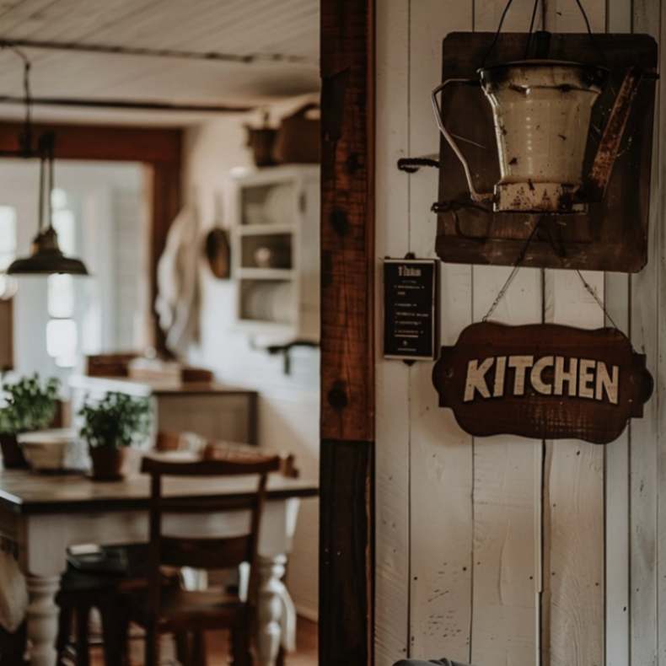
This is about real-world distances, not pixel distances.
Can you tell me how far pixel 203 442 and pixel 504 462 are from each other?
3707mm

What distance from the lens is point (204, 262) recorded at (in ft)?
25.3

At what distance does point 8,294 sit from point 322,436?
21.4 ft

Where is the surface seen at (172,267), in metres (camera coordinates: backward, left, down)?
(-7.74, 0.95, -0.39)

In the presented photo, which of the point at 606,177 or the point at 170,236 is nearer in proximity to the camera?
the point at 606,177

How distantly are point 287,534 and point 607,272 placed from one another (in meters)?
2.25

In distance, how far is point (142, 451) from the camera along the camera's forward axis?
18.9 ft

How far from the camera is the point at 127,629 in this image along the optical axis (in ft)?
15.9

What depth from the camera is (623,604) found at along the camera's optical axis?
2.67 metres

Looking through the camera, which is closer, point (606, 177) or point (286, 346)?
point (606, 177)

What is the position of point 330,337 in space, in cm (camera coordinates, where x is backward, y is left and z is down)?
(-267, 1, 1)

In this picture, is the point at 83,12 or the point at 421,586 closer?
the point at 421,586

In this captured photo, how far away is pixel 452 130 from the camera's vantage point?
261 cm

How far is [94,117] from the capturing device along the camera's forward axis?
7.70m

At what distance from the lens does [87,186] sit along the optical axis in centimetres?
948

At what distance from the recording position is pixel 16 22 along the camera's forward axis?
183 inches

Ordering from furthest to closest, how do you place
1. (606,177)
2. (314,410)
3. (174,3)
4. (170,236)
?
(170,236) → (314,410) → (174,3) → (606,177)

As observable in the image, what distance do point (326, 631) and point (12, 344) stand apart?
642cm

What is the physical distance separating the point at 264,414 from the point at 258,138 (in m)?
1.47

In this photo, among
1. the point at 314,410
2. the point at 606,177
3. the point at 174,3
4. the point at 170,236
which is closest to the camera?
the point at 606,177

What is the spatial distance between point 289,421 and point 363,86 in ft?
13.8

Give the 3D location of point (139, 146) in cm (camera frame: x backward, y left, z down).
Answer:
(-808, 120, -116)

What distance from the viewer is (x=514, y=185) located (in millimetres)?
2379
